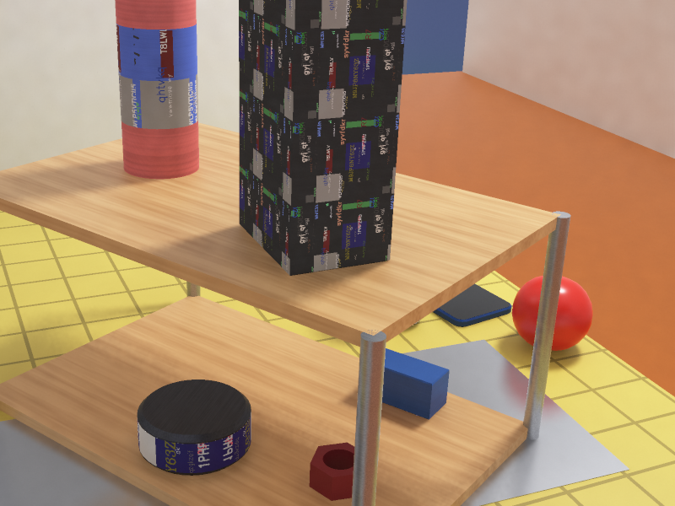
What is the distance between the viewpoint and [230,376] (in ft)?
2.678

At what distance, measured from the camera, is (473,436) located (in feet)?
2.447

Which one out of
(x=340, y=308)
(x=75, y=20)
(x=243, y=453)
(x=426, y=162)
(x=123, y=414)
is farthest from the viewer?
(x=426, y=162)

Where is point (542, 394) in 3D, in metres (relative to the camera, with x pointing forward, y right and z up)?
(0.747, 0.163, -0.112)

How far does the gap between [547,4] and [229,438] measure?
4.831 metres

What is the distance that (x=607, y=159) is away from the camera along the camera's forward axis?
4329 mm

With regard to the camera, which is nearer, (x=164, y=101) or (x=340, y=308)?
(x=340, y=308)

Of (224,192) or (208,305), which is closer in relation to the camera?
(224,192)

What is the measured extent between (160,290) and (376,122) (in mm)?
496

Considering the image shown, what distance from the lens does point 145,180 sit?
729mm

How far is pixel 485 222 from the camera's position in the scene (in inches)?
26.49

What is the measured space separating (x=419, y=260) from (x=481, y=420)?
0.219 meters

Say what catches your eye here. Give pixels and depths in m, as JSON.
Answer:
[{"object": "can", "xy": [194, 427], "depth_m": 0.681}, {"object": "nut", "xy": [332, 471], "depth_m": 0.663}]

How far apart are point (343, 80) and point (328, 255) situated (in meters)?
0.109

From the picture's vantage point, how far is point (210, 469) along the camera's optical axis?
2.239ft

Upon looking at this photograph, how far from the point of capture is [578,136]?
15.370 ft

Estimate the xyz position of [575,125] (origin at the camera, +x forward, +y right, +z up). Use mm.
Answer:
(4879, 1232, 663)

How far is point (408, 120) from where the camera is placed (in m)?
4.844
